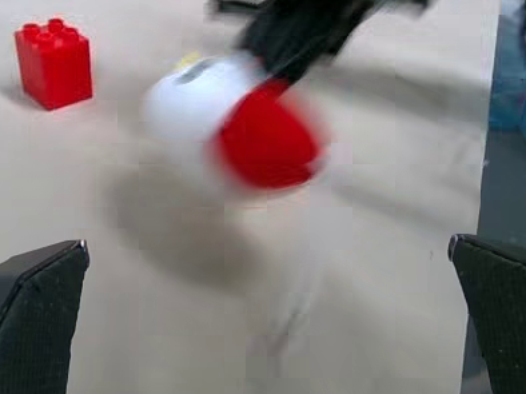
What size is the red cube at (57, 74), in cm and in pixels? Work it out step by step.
Physical size ≈ 4.8 cm
Opposite edges: (49, 22), (62, 105)
Apparent size = √((62 - 49)² + (105 - 22)²) = 84 px
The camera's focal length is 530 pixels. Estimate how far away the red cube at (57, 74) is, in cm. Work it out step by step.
Depth = focal length × physical size / apparent size = 530 × 4.8 / 84 = 30.3 cm
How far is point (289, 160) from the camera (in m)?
0.188
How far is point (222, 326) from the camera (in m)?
0.208
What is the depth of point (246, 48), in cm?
26.0
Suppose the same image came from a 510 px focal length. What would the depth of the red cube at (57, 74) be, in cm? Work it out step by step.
Depth = focal length × physical size / apparent size = 510 × 4.8 / 84 = 29.1 cm
